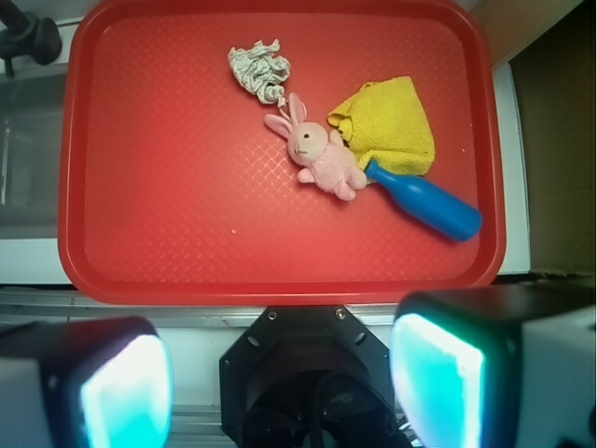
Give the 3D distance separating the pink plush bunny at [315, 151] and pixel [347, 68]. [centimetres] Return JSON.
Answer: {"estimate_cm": 10.9}
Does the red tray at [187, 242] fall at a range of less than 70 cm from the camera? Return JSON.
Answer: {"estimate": true}
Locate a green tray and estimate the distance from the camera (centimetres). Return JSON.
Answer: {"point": null, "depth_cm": null}
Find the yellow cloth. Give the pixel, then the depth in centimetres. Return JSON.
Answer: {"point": [392, 126], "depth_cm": 26.9}
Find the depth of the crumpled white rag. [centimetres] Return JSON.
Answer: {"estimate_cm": 26.4}
